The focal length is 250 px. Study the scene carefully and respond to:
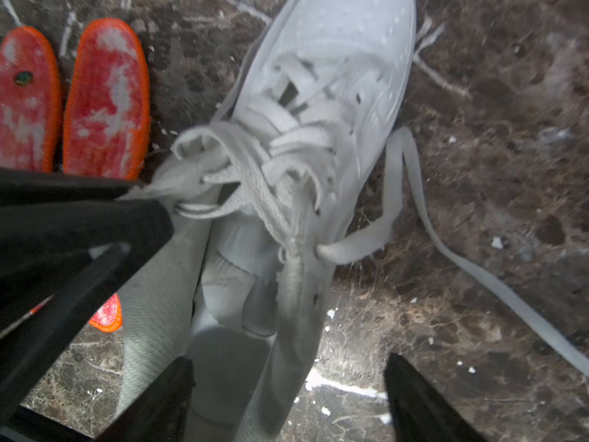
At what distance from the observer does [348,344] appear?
17.5 cm

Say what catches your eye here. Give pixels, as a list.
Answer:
- insole (226, 367)

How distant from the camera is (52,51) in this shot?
8.34 inches

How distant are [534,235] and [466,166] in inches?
2.23

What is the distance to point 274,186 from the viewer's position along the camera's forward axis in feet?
0.267

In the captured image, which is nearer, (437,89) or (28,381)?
(28,381)

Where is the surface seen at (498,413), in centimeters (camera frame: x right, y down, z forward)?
(13.1, 11.6, 16.1)

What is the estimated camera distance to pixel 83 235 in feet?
0.205

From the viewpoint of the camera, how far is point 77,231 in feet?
0.200

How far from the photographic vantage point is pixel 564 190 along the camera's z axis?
0.159 m

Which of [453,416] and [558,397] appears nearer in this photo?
[453,416]

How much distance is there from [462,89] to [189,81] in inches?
7.72

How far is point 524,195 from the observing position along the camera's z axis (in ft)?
0.531

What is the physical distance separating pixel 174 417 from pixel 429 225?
166mm

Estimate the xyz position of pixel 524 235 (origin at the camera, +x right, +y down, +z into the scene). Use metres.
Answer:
(0.145, 0.009, 0.161)

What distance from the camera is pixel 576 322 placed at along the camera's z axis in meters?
0.156

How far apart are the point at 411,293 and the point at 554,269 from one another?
0.085 meters
